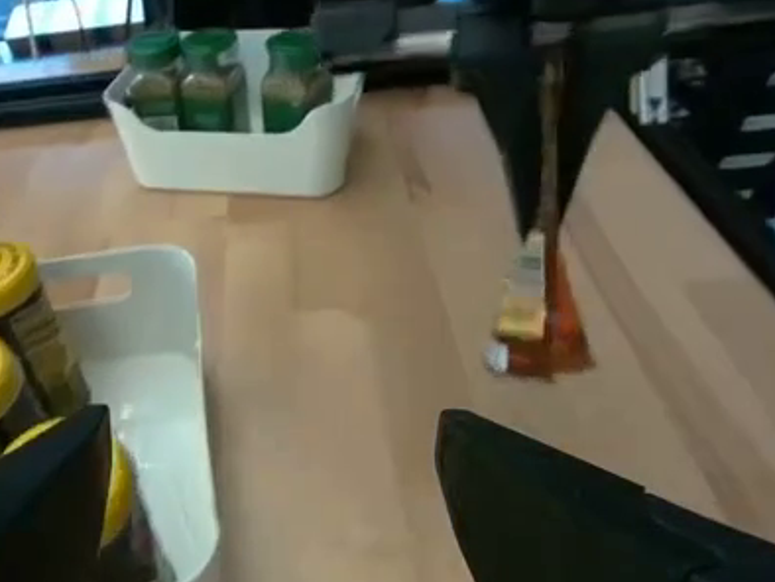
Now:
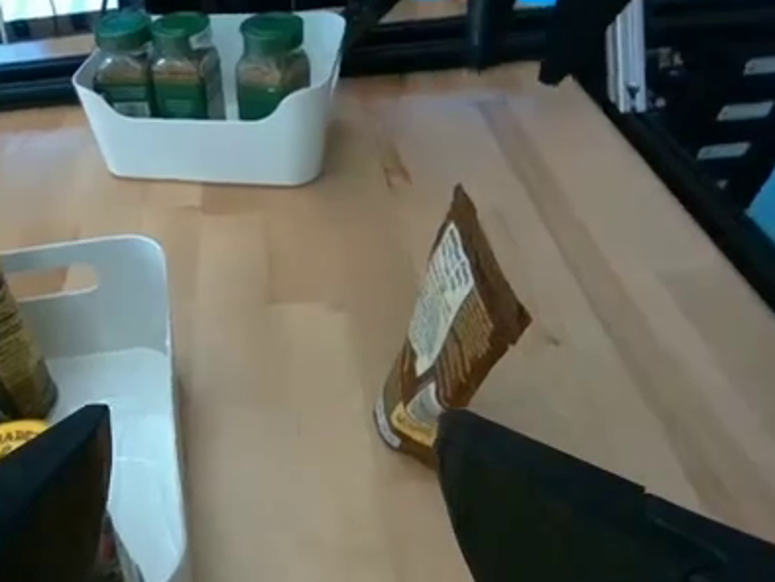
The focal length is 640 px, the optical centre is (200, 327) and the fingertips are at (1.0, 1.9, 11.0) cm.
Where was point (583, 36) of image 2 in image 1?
[603, 50]
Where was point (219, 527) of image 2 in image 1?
[251, 524]
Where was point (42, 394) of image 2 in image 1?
[77, 395]
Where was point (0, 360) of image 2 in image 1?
[39, 363]
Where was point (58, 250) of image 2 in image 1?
[91, 260]
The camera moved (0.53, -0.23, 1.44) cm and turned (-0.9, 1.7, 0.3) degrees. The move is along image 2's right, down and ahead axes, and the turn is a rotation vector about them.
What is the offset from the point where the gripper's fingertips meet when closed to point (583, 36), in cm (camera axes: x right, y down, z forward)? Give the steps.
Match in image 1: (603, 50)
Lens distortion: small
Corrected for the turn = (603, 50) rotated by (0.9, -1.7, -0.3) degrees = (578, 41)
Disparity in x = 578 - 583 = -5 px, too small to triangulate
Depth by eye: about 21.6 cm
Right of the camera: about 13.1 cm
Down from the camera: about -10.0 cm
From the fingertips = (right, down, depth) - fingertips = (13.1, -10.0, 21.6) - (1.0, 1.9, 11.0) = (12.1, -11.9, 10.6) cm
Between the fingers? no
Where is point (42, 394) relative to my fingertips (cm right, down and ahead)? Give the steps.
Match in image 1: (77, 395)
Lens distortion: small
Corrected for the turn = (77, 395) rotated by (0.9, -1.7, -0.3) degrees = (58, 386)
Disparity in x = 58 - 42 = 16 px
Pixels from centre = 58 - 200 = -142 px
Depth = (focal length * move right - pixels from centre * move ahead) / disparity = (640 * 0.53 - (-142) * 1.44) / 16 = (339.2 - (-204.48)) / 16 = 543.68 / 16 = 34.0 cm
Right of the camera = (x - centre x) * depth / focal length = (42 - 200) * 34.0 / 640 = -8.4 cm
Down from the camera = (y - centre y) * depth / focal length = (394 - 327) * 34.0 / 640 = 3.6 cm
From the fingertips = (right, down, depth) - fingertips = (-8.4, 3.6, 34.0) - (1.0, 1.9, 11.0) = (-9.4, 1.7, 23.0) cm
Between the fingers? no
